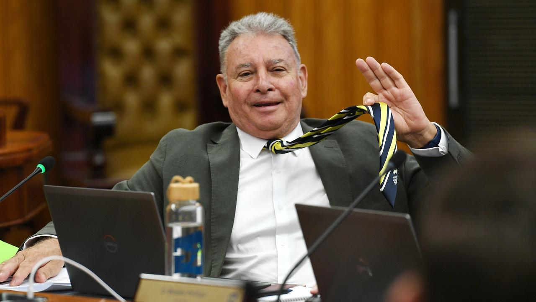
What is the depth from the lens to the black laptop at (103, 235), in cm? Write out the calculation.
Edges: (50, 223), (161, 223)
Physical size across the line of sight ≈ 19.4 cm
Size in the image = 161 - 50 = 111 px
Focal length ≈ 3400 px
Depth = focal length × physical size / size in the image = 3400 × 19.4 / 111 = 594.2 cm
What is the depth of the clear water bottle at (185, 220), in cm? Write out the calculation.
Edges: (185, 177), (184, 277)
Physical size across the line of sight ≈ 17.2 cm
Size in the image = √((185 - 184)² + (277 - 177)²) = 100 px
Depth = focal length × physical size / size in the image = 3400 × 17.2 / 100 = 584.8 cm
